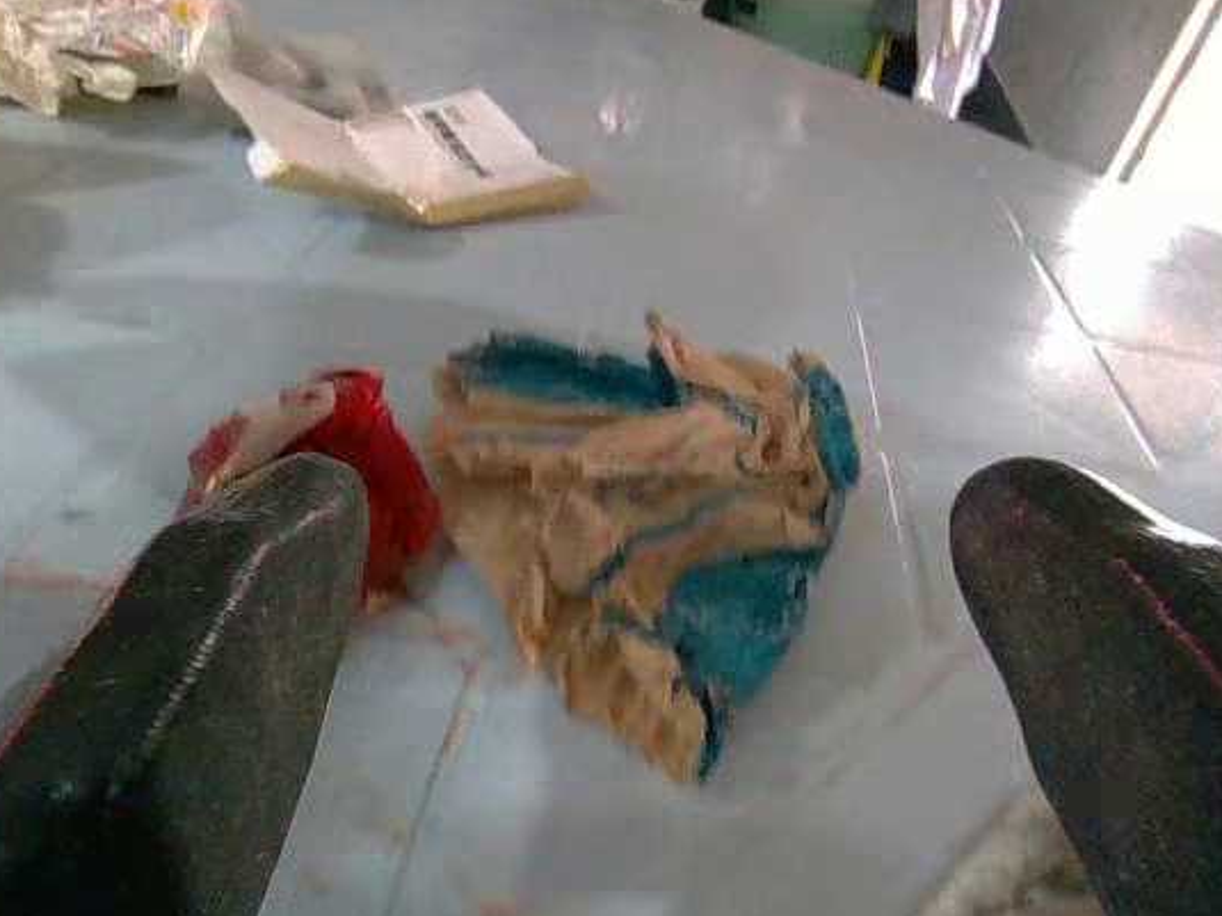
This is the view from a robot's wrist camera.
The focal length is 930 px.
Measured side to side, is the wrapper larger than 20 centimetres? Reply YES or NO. NO
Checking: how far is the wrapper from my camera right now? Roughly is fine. Roughly 21 centimetres
